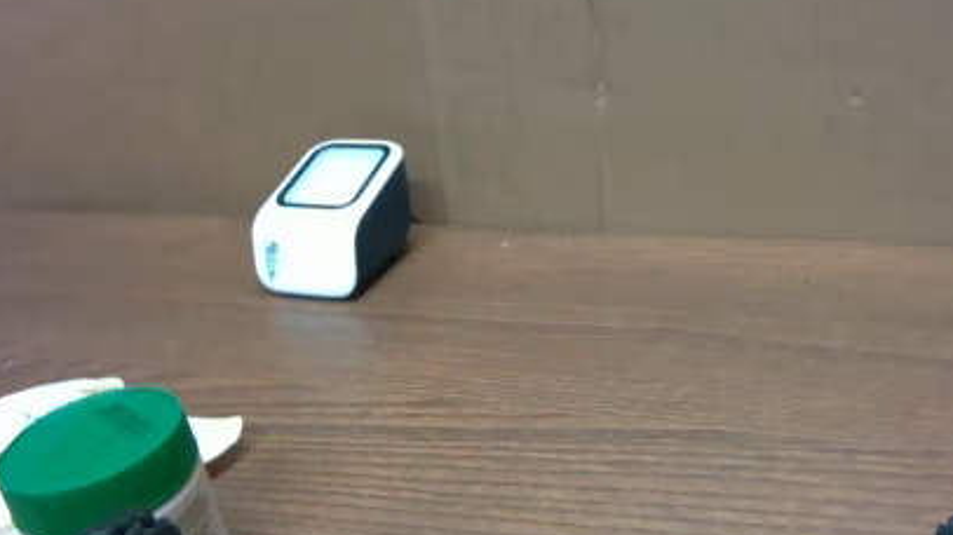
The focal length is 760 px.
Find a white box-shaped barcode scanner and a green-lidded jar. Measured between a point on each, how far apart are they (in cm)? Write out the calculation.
White box-shaped barcode scanner: pixel (332, 219), depth ≈ 55.6 cm
Green-lidded jar: pixel (102, 461), depth ≈ 27.9 cm
Offset across the image ≈ 10.8 cm
Depth offset = 55.6 − 27.9 = 27.7 cm
Straight-line distance = √(offset across the image² + depth offset²) = √(10.8² + 27.7²) = 29.7 cm
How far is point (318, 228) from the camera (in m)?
0.554
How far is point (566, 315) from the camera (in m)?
0.527
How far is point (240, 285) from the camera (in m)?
0.609
